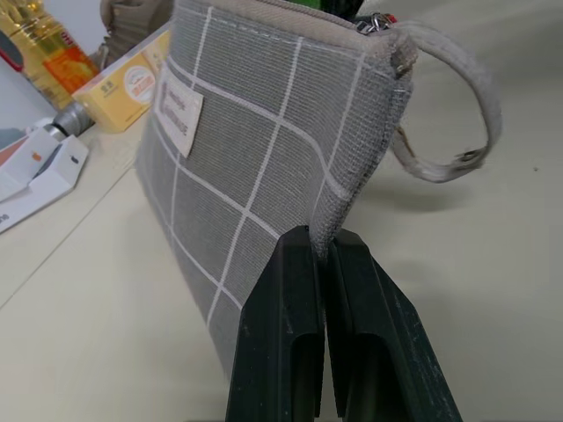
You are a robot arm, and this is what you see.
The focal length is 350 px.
> the depth at the spot at (184, 243) in centimeters?
16.8
> Distance from camera to the spot at (396, 257) minus distance to the spot at (296, 299): what is it in centimeters?
6.8
> In terms of distance from the camera, does the spot at (338, 128) exceed the spot at (63, 87)?
Nope
> Check if the spot at (326, 234) is closer to camera than the spot at (62, 258).
Yep
